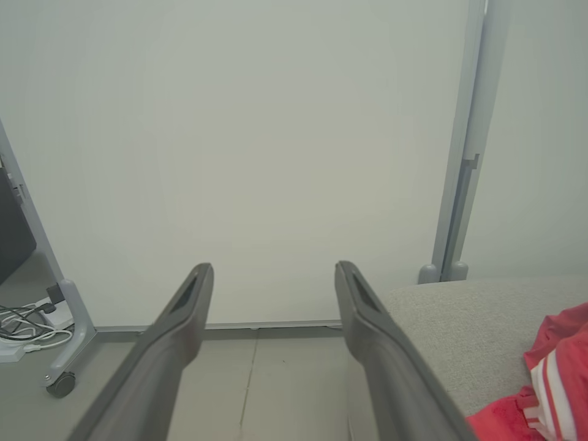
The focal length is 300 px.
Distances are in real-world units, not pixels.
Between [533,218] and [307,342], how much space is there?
25.08 inches

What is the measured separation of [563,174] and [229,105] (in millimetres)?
722

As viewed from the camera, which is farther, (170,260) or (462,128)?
(170,260)

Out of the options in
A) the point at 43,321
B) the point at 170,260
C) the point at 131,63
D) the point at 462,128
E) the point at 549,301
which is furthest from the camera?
the point at 43,321

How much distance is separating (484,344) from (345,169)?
16.81 inches

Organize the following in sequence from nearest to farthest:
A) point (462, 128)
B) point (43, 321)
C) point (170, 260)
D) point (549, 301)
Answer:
1. point (549, 301)
2. point (462, 128)
3. point (170, 260)
4. point (43, 321)

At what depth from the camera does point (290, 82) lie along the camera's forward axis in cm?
60.6

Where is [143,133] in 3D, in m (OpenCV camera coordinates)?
(-0.319, -0.185, 0.627)

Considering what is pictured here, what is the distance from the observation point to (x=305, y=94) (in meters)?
0.61

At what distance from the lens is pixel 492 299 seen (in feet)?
1.39

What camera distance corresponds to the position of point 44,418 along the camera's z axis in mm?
618

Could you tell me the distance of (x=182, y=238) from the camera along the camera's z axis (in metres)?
0.72

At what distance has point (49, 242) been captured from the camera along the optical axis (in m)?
0.71

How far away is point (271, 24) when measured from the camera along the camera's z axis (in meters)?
0.57

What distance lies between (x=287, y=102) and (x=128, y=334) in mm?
841

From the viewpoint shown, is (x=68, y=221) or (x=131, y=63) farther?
(x=68, y=221)

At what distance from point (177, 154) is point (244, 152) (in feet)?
0.48

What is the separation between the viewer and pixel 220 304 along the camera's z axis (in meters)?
0.79

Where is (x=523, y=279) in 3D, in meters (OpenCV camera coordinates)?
(0.361, 0.094, 0.486)

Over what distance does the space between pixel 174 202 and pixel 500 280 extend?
65.2cm

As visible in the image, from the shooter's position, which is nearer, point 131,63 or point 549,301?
point 549,301

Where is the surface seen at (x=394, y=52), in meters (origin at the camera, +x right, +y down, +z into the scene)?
(0.185, -0.310, 0.594)

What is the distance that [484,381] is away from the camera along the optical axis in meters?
0.30
